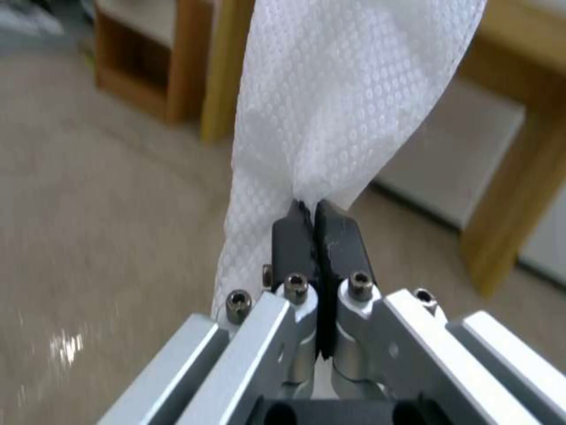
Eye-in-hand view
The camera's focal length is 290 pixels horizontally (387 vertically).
Q1. Please report the distance between the lens and point [296, 39]. (Unit: millimetres) Return JSON.
A1. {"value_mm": 129}

Q2. How far are point [76, 365] and point [58, 100] from each other? (Unit: millimetres) Return JSON.
A2. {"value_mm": 1090}

Q3. Distance from camera: which is greater, point [466, 168] or point [58, 100]? Return JSON.
A3. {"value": "point [466, 168]"}

Q4. Tell me the distance from the camera to point [76, 365]. (Unit: millimetres) Return JSON.
A4. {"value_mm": 553}

Q5. Of point [61, 304] and point [13, 67], which lies nearer to the camera? Return JSON.
A5. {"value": "point [61, 304]"}

